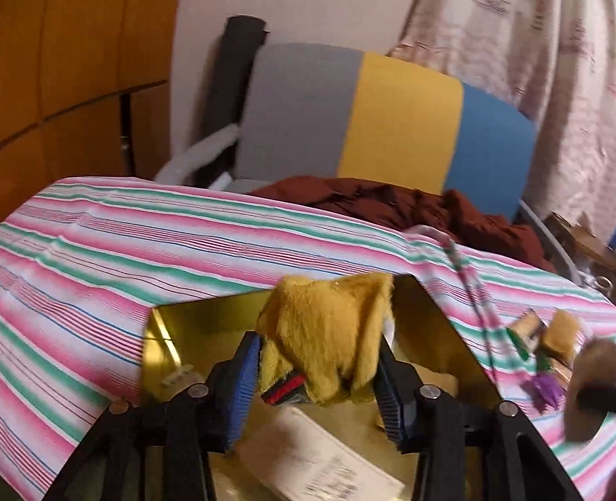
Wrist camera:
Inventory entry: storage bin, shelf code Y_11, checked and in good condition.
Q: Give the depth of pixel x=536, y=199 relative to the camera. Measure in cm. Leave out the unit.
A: 85.8
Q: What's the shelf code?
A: Y_11
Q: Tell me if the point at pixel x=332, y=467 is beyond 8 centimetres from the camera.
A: Yes
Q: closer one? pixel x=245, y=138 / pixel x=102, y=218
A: pixel x=102, y=218
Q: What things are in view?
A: Gripper, yellow cloth, gold box, striped cloth, chair, curtain, small items
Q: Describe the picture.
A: A black two-fingered gripper holds a fuzzy yellow cloth item over a shiny gold box on a striped tablecloth, with a colourful chair behind.
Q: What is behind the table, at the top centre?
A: It is a chair with a grey, yellow and blue backrest.
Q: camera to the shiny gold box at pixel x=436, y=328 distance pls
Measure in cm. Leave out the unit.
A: 25.1
